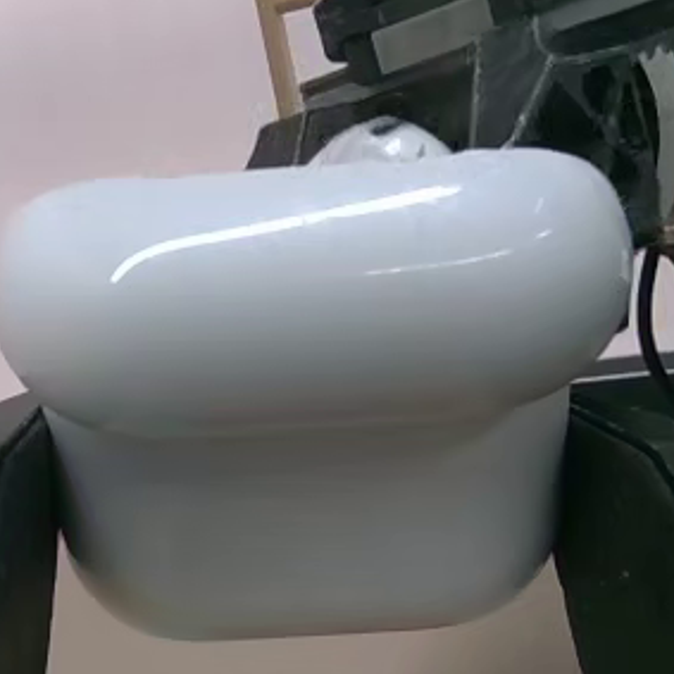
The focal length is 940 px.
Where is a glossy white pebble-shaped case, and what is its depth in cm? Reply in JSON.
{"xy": [315, 406], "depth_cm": 7.7}
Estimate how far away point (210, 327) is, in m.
0.074
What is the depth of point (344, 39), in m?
0.171
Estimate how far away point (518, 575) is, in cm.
9.1
